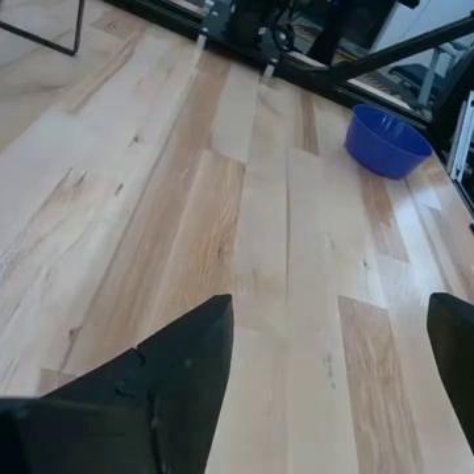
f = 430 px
the blue bowl at (389, 146) fingertip range (millimetres) = 449
